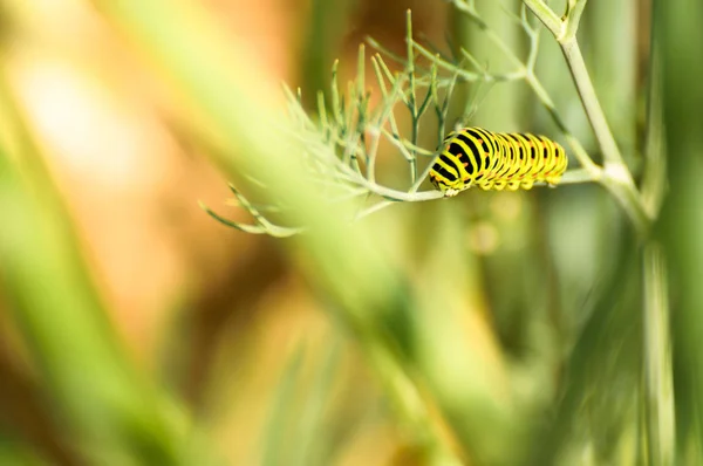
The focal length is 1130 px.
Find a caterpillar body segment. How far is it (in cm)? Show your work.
Location: (496, 160)
Opposite edges: (432, 165), (566, 158)
Span in pixels = √((566 − 432)² + (165 − 158)²) = 134 px
True span ≈ 3.2 cm
Depth = focal length × true span ÷ span in pixels = 1130 × 3.2 ÷ 134 = 27.0 cm
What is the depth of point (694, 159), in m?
0.298
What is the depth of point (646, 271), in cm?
34.5
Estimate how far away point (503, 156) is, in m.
0.268
